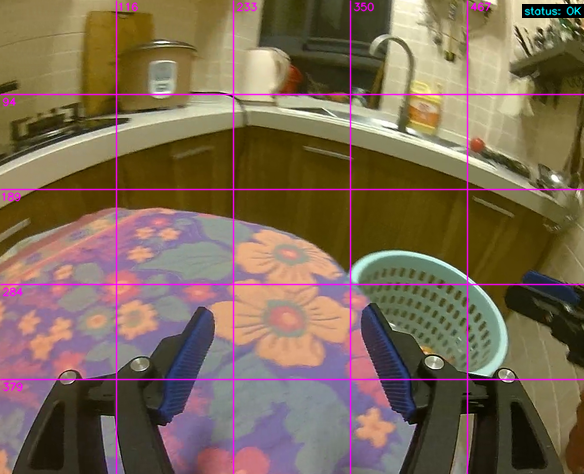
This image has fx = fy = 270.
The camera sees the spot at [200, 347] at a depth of 97 mm.
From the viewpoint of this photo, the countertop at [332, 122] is 685 mm away.
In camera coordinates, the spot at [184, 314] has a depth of 216 mm.
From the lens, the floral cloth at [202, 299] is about 235 mm away.
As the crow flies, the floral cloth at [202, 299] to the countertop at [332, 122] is 616 mm.
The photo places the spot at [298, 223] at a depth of 884 mm.
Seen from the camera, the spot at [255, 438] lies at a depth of 136 mm.
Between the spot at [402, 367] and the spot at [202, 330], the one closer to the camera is the spot at [402, 367].
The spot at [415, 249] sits 746 mm from the camera.
